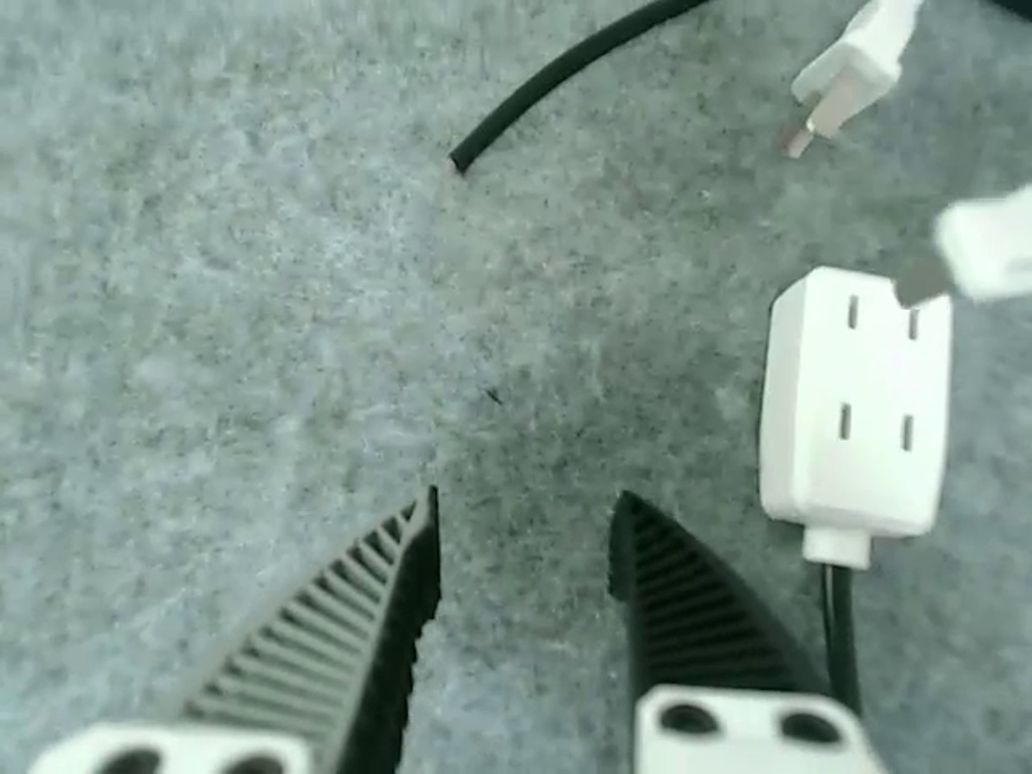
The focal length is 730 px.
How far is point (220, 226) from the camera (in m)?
0.14
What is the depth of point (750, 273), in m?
0.14
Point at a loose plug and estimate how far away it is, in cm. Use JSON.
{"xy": [847, 73], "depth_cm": 13.2}
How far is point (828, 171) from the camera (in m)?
0.14
